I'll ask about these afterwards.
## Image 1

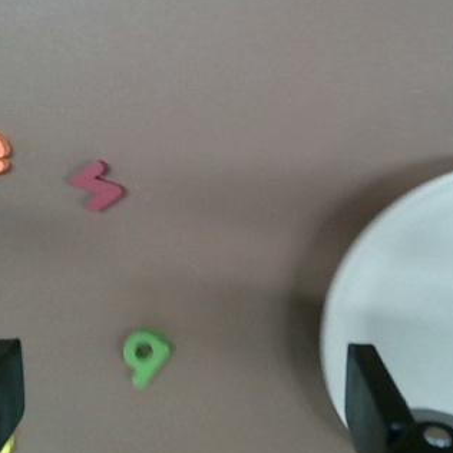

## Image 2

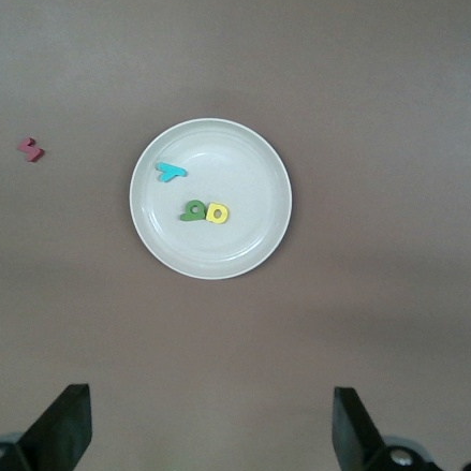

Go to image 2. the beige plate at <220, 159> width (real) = 20.1 cm.
